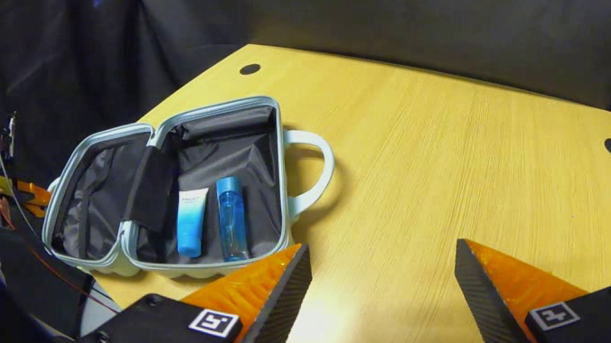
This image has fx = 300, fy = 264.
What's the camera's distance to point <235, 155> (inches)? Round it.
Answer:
19 inches.
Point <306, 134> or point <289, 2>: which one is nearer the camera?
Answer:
Point <306, 134> is the nearer one.
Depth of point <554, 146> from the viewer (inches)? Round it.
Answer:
About 14 inches.
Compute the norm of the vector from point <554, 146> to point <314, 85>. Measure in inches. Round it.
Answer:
Roughly 20 inches.
